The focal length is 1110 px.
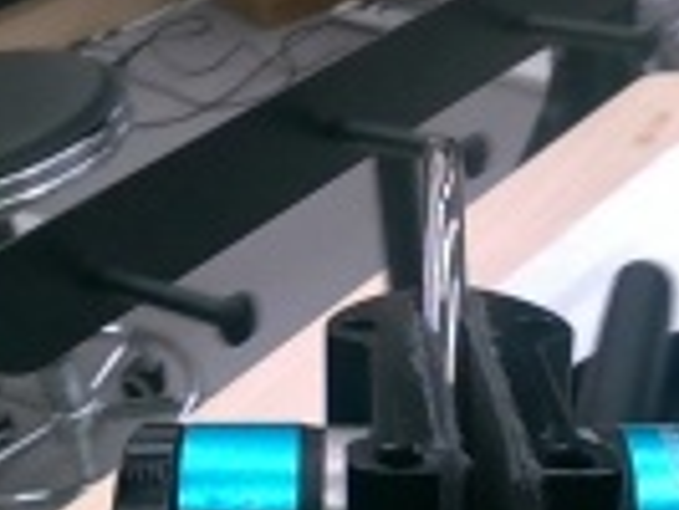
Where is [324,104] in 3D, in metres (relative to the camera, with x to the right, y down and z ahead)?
(-0.003, -0.031, 0.239)

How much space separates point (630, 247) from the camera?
0.514m

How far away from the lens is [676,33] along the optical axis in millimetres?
1998

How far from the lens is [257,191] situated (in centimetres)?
23.0

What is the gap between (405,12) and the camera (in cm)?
249.5

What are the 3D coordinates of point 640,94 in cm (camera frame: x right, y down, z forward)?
(18.3, -9.6, 68.8)

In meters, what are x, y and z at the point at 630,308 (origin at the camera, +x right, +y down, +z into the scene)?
(0.083, 0.016, 0.315)

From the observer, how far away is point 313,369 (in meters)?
0.493

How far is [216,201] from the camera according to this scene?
0.223 m

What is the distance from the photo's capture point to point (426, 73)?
0.853 ft

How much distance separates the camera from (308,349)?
510 millimetres

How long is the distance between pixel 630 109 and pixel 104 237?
0.520m

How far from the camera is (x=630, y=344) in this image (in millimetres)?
303
